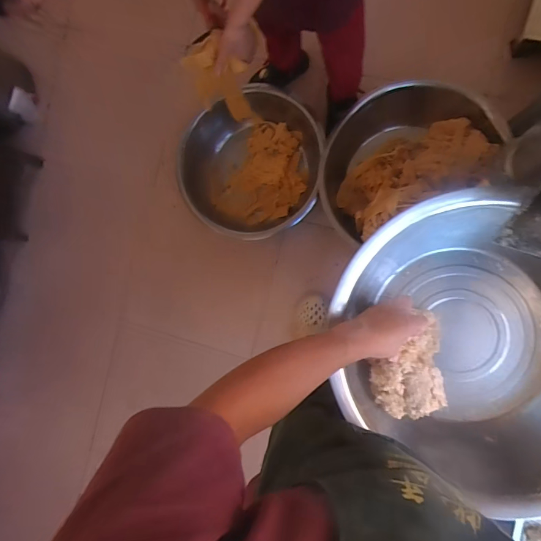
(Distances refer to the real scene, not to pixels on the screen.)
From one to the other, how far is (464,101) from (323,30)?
499mm

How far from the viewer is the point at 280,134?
137.7cm

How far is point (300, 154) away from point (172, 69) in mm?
1054

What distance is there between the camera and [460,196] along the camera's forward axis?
20.52 inches

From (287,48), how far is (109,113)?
3.372 feet

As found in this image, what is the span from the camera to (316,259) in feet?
4.801

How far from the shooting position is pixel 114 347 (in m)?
1.500

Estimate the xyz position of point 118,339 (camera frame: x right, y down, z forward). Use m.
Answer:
(-0.636, 0.288, 1.492)

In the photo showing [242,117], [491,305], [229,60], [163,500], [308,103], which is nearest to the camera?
[163,500]

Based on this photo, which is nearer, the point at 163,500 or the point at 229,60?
the point at 163,500

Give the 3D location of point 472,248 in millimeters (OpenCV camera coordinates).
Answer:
(361, -40, 639)

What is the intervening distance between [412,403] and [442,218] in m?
0.321

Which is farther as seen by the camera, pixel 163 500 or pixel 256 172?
pixel 256 172

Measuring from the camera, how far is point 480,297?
2.152 feet

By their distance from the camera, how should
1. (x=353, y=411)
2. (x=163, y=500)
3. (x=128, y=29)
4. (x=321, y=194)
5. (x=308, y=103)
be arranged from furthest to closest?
(x=128, y=29)
(x=308, y=103)
(x=321, y=194)
(x=353, y=411)
(x=163, y=500)

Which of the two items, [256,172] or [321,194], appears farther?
[256,172]

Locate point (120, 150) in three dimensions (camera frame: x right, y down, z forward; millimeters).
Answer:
(-733, -589, 1748)

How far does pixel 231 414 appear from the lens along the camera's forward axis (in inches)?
14.95

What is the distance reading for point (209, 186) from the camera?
4.628 ft

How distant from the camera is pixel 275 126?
54.13 inches

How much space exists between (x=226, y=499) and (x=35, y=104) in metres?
1.900

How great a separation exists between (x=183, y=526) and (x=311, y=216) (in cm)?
127.4

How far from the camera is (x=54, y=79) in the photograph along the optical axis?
1.569 metres
